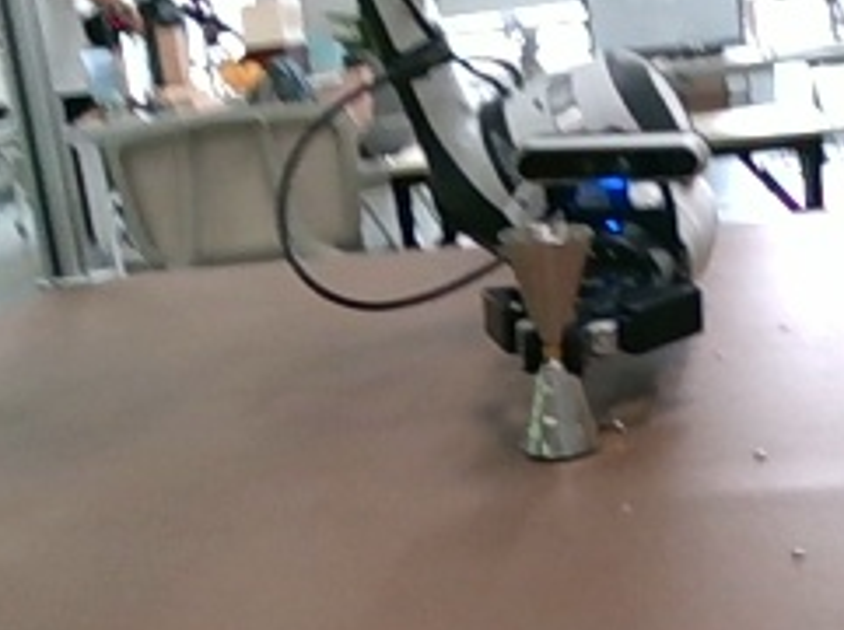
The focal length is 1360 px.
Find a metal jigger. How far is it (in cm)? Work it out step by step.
Pixel: (548, 253)
Edges: (545, 226), (554, 460)
Size in pixels = sqrt((554 - 545)^2 + (460 - 226)^2) = 234 px
Physical size: about 12.4 cm
Depth = focal length * physical size / size in pixels = 1360 * 12.4 / 234 = 72.1 cm
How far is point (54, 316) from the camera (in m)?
1.262
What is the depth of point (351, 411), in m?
0.846
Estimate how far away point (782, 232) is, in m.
1.290
